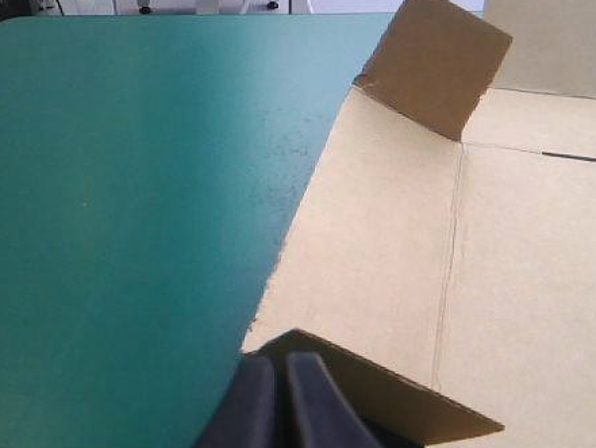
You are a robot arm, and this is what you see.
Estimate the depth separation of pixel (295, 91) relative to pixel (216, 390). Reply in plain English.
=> 26.1 cm more distance.
